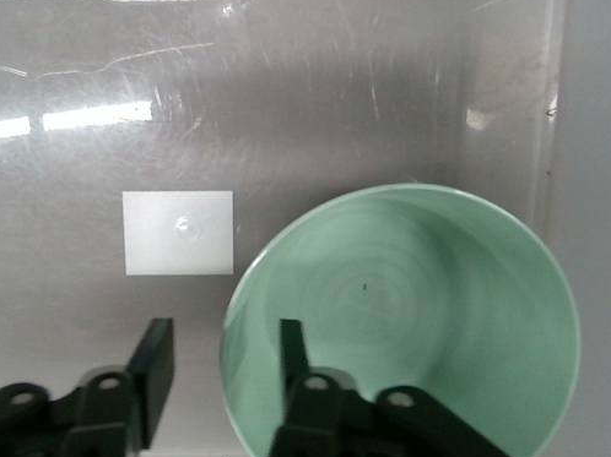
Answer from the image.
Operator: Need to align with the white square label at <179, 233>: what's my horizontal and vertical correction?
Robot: To aim the arm at the white square label at <179, 233>, jog it 2 cm left and 4 cm up.
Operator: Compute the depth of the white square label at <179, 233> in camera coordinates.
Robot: The white square label at <179, 233> sits 20 cm from the camera.
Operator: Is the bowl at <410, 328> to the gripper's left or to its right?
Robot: To grasp the bowl at <410, 328>, the jaws have to slide right.
